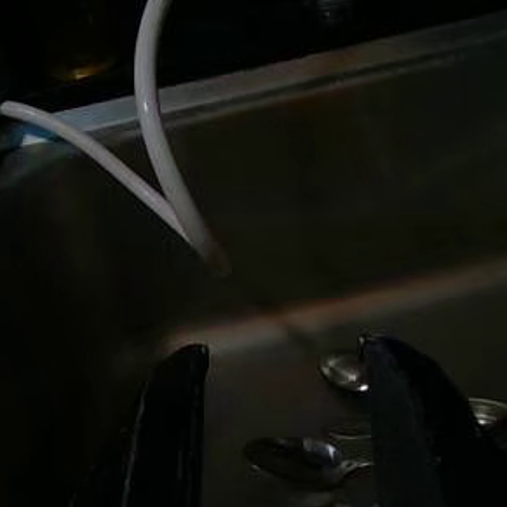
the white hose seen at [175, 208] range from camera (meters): 0.340
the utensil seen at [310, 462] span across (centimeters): 3.2
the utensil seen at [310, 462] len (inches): 2.8
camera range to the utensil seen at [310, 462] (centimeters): 46.4
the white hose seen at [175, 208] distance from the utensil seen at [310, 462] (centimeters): 21.7
